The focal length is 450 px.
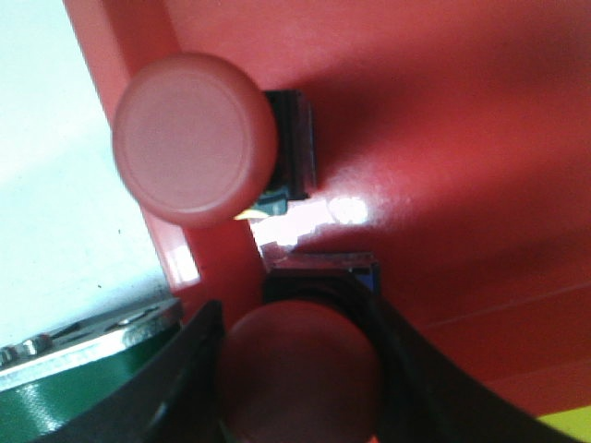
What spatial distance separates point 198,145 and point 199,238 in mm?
62

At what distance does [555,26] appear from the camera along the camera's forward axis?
0.147 meters

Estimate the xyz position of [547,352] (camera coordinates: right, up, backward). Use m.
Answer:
(0.077, -0.043, -0.138)

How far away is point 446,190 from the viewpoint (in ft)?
0.523

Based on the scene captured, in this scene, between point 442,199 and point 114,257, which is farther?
point 114,257

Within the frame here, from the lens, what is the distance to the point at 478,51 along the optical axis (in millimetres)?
153

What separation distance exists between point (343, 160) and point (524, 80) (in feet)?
0.212

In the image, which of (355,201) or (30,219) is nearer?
(355,201)

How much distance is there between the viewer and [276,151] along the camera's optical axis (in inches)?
3.92

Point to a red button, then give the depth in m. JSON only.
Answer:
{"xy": [301, 378], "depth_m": 0.087}

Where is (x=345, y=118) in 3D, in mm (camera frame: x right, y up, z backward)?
(19, 33, -165)

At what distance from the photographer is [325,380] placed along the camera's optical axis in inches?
3.42

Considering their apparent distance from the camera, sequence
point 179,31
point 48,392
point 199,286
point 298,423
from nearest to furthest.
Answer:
point 298,423 → point 48,392 → point 199,286 → point 179,31

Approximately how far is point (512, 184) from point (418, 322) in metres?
0.058

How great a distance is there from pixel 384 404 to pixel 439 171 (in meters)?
0.091

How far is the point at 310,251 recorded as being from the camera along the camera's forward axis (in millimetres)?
172

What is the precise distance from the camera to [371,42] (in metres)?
0.160

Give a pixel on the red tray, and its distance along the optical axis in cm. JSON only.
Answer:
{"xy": [443, 137], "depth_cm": 15.8}

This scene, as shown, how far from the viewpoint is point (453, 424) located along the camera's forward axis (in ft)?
0.210
